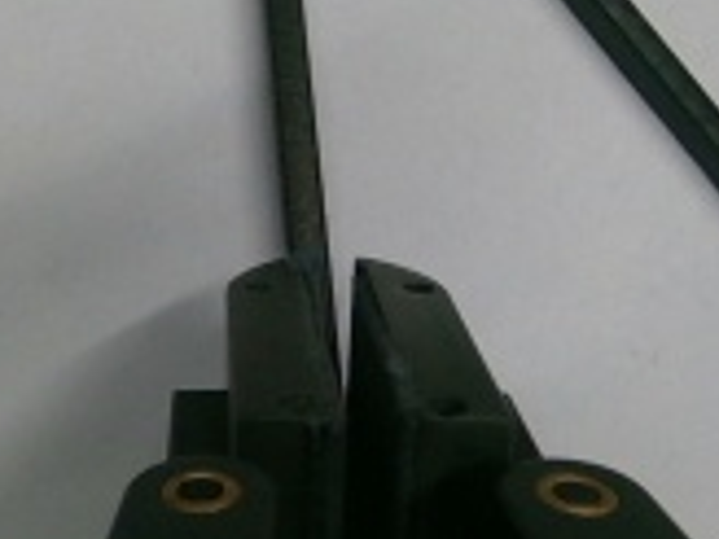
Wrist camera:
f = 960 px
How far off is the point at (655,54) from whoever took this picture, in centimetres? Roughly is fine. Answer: approximately 15 centimetres
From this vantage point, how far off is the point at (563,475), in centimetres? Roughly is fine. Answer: approximately 7 centimetres
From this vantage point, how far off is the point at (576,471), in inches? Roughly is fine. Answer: approximately 3 inches
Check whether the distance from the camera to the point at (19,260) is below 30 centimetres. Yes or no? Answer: yes
